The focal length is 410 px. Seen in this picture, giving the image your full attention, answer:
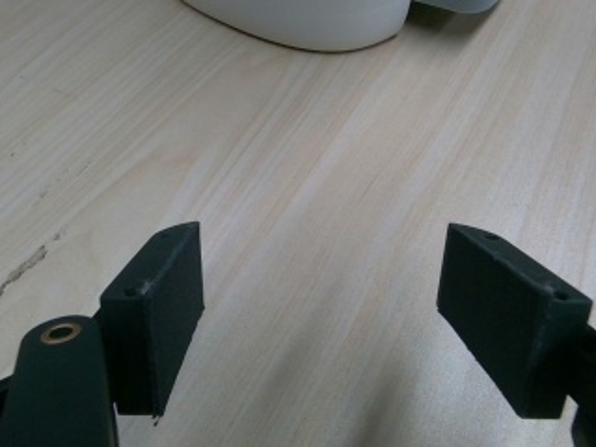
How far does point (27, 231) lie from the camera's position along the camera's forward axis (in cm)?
16.6

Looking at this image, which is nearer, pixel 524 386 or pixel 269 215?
pixel 524 386

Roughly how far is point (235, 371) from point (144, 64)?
171mm

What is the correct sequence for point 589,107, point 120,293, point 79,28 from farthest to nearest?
point 79,28 > point 589,107 > point 120,293

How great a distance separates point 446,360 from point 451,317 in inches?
1.60

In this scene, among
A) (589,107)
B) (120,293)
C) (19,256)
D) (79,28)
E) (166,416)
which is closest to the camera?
(120,293)

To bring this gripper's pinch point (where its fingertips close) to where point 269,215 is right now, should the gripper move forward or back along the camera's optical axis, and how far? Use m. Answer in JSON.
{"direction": "forward", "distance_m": 0.049}

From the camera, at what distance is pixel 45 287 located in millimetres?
152

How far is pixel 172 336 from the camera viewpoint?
0.259ft

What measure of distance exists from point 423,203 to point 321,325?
64 mm

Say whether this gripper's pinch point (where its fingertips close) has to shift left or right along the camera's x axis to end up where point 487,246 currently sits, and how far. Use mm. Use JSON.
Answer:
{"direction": "right", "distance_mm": 33}

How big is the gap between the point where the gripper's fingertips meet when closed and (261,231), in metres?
0.050

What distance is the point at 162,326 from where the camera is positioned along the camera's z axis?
74mm

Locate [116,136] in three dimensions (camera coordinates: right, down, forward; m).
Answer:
(-0.087, -0.041, 0.190)

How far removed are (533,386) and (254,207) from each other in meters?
0.116

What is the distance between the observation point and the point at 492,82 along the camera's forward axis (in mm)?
193

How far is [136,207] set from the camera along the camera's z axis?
6.63 inches

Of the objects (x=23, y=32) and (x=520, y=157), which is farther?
(x=23, y=32)

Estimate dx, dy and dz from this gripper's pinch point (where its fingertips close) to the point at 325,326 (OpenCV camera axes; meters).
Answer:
(0.003, 0.028, 0.025)

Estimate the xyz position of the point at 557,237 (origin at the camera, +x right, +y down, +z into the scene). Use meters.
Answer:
(0.095, 0.005, 0.150)

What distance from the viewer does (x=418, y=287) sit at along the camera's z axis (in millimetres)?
144

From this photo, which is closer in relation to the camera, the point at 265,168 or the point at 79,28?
the point at 265,168

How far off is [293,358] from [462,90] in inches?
5.72

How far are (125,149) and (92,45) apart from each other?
8.9cm

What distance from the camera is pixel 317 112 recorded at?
19.0cm

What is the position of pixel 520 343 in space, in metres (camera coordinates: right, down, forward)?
(0.041, 0.022, 0.075)

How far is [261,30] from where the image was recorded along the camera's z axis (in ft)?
0.694
